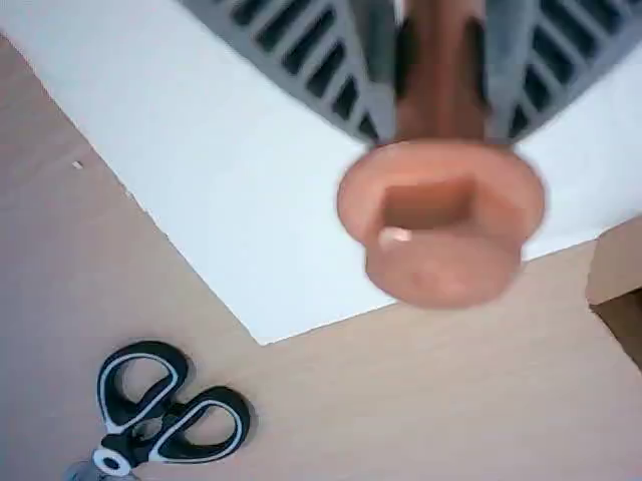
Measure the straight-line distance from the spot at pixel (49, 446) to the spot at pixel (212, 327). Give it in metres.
around 0.128m

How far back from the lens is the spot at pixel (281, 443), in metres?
around 0.287m

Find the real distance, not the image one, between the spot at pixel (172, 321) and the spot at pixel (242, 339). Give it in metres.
around 0.043m

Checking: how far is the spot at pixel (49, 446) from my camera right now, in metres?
around 0.284m

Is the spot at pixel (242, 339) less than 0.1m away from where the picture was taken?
nope

